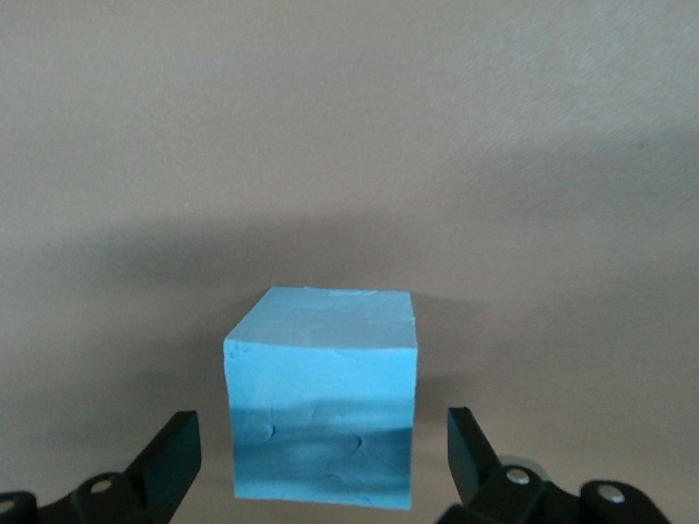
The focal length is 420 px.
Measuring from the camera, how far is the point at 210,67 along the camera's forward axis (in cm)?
16.3

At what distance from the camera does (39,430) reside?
0.206 m

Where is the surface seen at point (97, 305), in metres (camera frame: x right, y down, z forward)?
(-0.115, 0.019, 0.189)

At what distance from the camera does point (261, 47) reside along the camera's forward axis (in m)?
0.159

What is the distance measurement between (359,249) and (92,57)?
130 mm

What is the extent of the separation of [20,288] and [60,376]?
0.146ft

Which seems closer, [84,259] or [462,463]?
[462,463]

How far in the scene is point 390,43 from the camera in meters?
0.155

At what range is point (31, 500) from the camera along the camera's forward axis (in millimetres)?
101

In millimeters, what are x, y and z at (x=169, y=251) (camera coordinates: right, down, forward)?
(-78, -5, 181)

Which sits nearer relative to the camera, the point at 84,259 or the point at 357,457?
the point at 357,457

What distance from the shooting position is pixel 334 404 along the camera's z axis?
125 mm

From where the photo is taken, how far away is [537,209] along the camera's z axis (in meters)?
0.164

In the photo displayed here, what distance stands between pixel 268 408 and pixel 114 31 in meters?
0.154

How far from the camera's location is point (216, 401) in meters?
0.195

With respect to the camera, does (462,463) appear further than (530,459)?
No

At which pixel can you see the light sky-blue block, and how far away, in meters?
(322, 394), 0.125 meters

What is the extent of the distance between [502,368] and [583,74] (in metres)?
0.119
